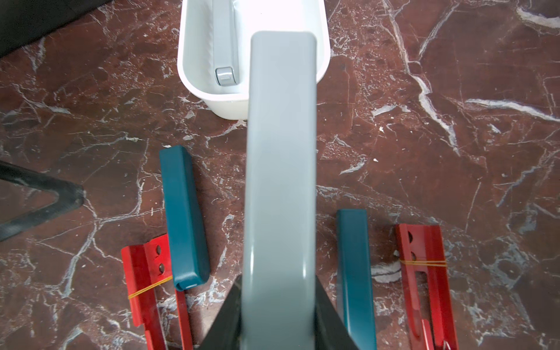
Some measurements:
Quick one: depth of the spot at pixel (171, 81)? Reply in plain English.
The spot at pixel (171, 81) has a depth from the camera of 11.3 inches.
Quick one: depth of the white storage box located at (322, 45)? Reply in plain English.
The white storage box located at (322, 45) has a depth from the camera of 8.4 inches.
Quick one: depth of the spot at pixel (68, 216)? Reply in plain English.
The spot at pixel (68, 216) has a depth from the camera of 9.6 inches.
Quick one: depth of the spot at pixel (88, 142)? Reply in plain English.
The spot at pixel (88, 142) has a depth from the camera of 10.6 inches.
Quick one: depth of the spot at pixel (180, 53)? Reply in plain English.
The spot at pixel (180, 53) has a depth from the camera of 8.5 inches.
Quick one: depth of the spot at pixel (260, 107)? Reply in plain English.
The spot at pixel (260, 107) has a depth from the camera of 2.9 inches.
